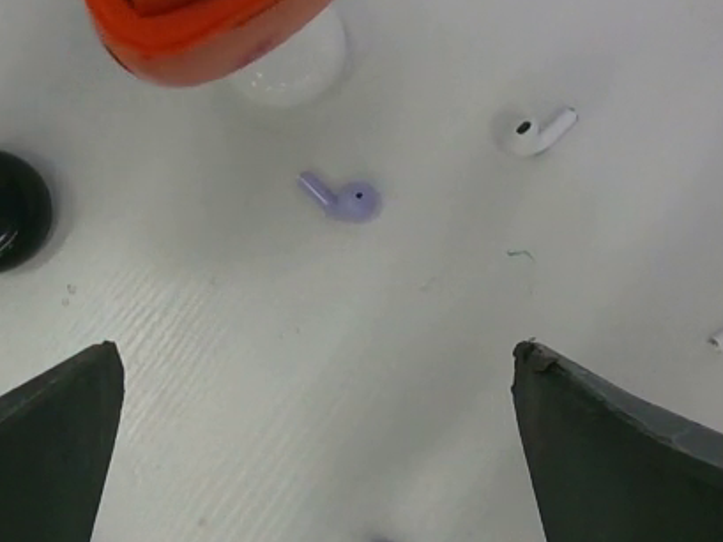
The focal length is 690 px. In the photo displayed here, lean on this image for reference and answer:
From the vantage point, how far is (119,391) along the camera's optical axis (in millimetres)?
146

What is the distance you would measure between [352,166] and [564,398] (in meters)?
0.172

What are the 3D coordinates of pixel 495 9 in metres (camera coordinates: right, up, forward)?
(0.054, 0.106, 0.284)

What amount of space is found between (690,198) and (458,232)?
0.091m

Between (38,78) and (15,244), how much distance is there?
7.3cm

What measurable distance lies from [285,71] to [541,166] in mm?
109

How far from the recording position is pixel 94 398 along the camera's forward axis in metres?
0.127

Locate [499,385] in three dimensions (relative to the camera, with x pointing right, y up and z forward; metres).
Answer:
(0.052, -0.044, 0.265)

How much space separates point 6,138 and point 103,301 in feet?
0.262

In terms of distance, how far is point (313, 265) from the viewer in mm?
270

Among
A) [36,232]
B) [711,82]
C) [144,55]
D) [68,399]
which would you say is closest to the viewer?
[144,55]

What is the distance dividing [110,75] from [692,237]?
24.1cm

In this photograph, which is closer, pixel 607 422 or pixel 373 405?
pixel 607 422

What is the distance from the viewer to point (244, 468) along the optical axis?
260 mm

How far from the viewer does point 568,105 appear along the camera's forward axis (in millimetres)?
279

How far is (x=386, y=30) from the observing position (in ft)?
0.926

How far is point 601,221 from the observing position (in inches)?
10.76

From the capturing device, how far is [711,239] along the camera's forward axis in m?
0.273

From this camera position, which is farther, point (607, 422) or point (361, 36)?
point (361, 36)

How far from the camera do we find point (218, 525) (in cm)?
25.8

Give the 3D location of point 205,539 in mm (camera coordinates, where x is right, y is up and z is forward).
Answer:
(-59, -102, 257)

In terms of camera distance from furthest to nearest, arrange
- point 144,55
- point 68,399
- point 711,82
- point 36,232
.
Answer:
point 711,82, point 36,232, point 68,399, point 144,55
